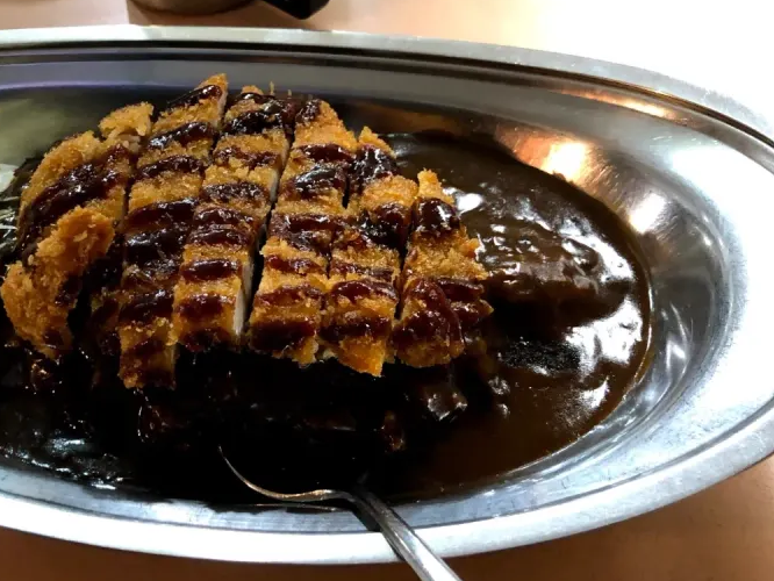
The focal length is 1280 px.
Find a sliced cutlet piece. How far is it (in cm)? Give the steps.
Position in the image: (163, 229)
Edges: (133, 385), (207, 80)
Span in the image = √((207 − 133)² + (385 − 80)²) = 314 px
True span ≈ 7.5 cm
Depth = focal length × true span / span in the image = 1280 × 7.5 / 314 = 30.6 cm
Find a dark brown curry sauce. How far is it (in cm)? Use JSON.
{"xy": [335, 406], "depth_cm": 28.7}
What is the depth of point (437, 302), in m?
0.29
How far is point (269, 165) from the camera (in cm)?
31.8
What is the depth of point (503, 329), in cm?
30.7
